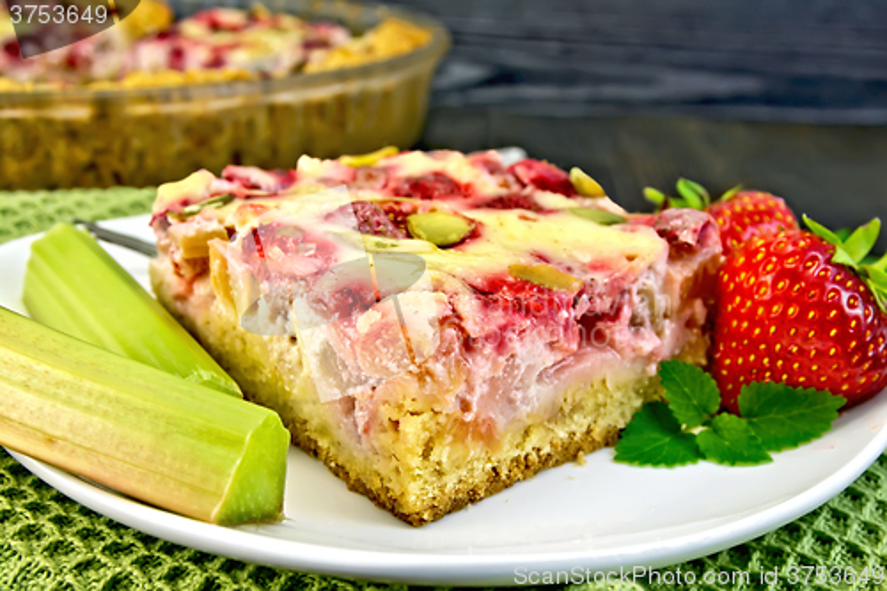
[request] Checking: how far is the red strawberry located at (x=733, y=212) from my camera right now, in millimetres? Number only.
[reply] 275
